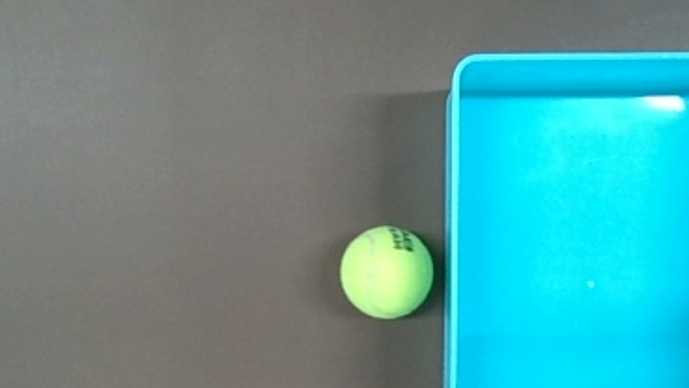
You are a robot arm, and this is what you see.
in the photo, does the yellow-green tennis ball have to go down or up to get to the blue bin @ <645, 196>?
Up.
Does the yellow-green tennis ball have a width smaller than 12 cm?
Yes.
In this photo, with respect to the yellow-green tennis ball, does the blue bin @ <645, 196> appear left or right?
Right.
